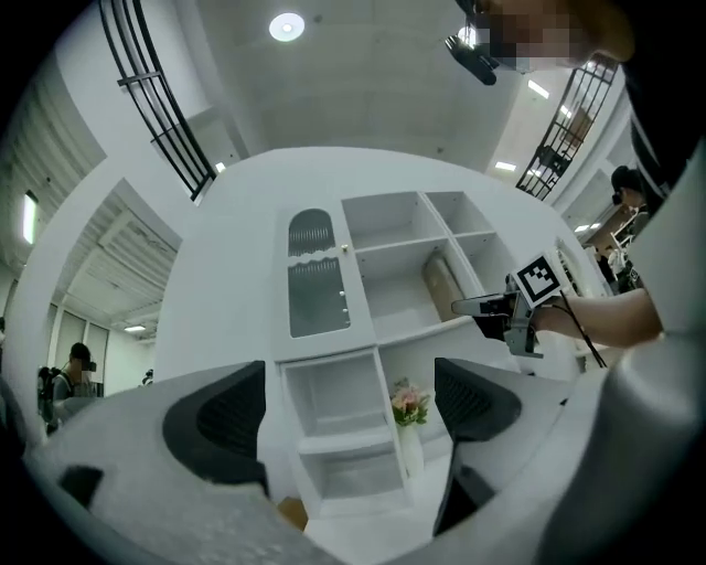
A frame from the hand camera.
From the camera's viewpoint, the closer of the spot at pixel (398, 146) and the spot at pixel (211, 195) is the spot at pixel (211, 195).
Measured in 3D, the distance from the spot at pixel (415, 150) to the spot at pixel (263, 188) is 5.02 m.
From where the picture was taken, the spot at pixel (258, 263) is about 0.90 m away.
